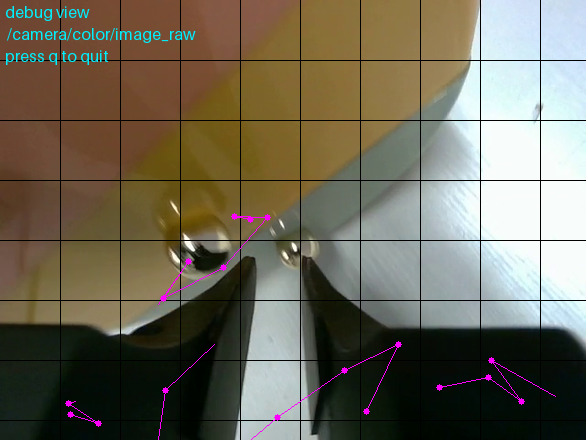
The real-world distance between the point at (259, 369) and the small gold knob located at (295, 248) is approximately 122 millimetres.
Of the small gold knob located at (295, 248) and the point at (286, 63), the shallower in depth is the point at (286, 63).
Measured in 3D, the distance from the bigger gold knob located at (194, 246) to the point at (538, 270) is 180 millimetres.
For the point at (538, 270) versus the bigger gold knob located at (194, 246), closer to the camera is the bigger gold knob located at (194, 246).
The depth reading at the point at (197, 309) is 89 millimetres.
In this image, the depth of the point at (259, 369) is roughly 266 millimetres.
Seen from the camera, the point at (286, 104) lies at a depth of 106 millimetres.
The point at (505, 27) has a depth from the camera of 205 millimetres.
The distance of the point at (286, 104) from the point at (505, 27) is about 178 millimetres.
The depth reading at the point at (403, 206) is 225 millimetres.
